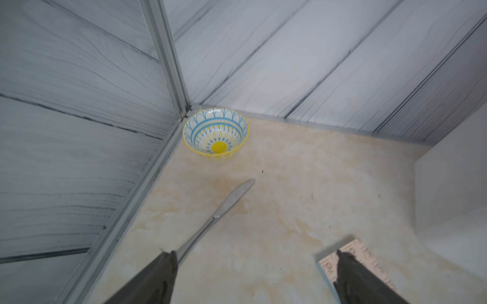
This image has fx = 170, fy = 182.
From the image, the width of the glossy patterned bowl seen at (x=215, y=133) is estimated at 5.1 inches.
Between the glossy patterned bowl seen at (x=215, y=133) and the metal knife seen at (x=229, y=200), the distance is 5.8 inches.
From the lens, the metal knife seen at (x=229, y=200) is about 11.3 inches away.
